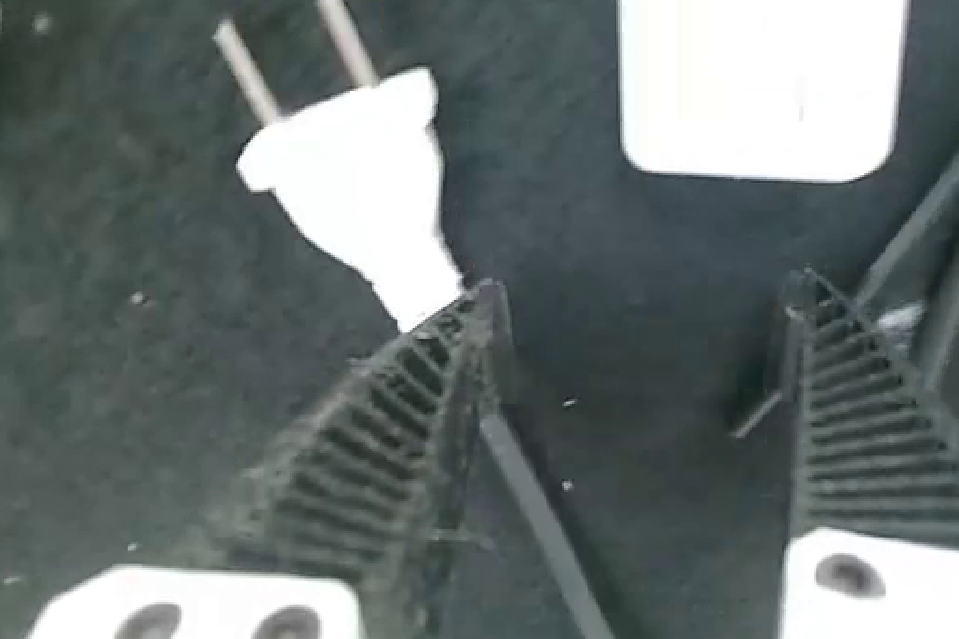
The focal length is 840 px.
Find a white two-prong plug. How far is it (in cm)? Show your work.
Pixel: (351, 164)
Edges: (243, 179), (437, 145)
Size in pixels = sqrt((437 - 243)**2 + (179 - 145)**2) = 197 px
Physical size ~ 2.6 cm
Depth = focal length * physical size / size in pixels = 840 * 2.6 / 197 = 11.1 cm
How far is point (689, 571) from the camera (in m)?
0.148
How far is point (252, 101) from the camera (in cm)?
11.3
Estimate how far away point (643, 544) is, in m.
0.145
